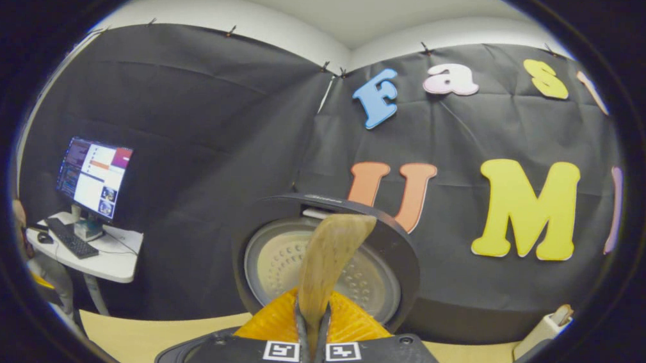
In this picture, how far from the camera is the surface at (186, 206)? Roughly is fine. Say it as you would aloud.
Eight hundred forty-five millimetres
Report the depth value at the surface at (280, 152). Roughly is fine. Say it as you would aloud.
One thousand nineteen millimetres
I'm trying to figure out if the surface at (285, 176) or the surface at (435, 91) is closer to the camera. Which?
The surface at (435, 91)
